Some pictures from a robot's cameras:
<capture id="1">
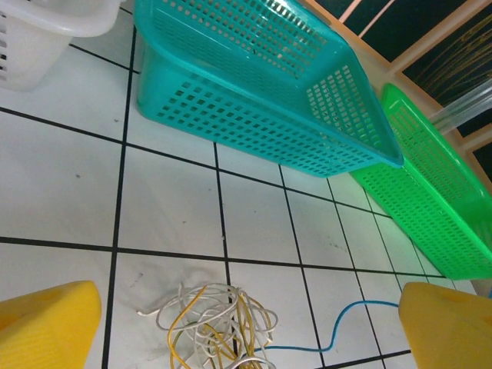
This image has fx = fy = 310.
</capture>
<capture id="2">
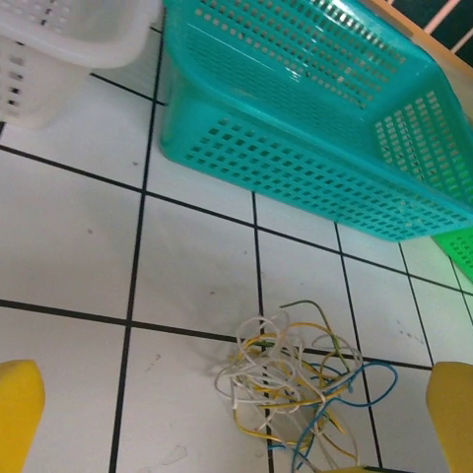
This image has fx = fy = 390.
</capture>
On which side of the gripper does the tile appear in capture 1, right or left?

Left

